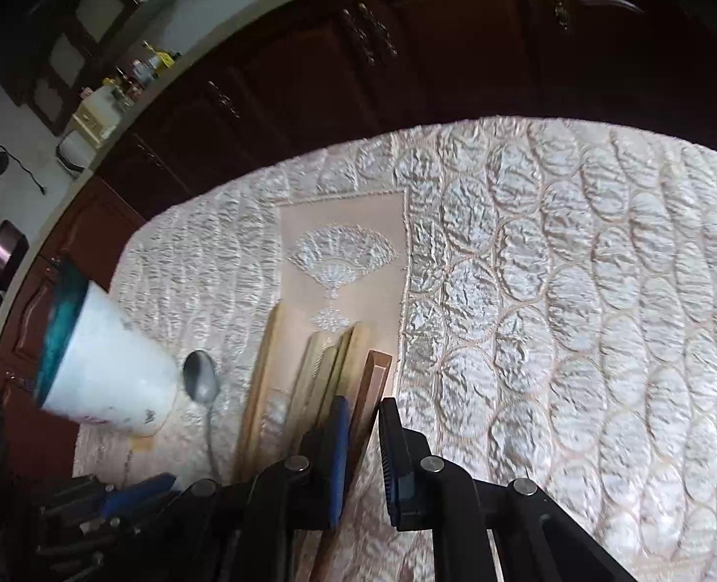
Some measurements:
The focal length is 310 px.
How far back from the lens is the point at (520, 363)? About 129mm
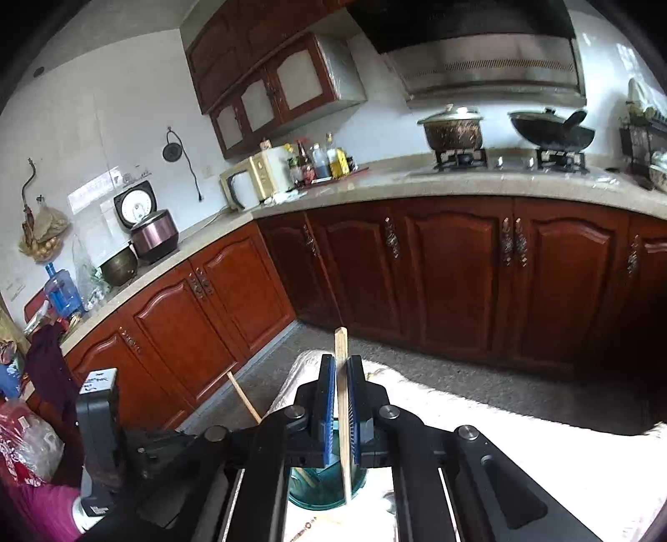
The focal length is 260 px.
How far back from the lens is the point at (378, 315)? About 1182mm
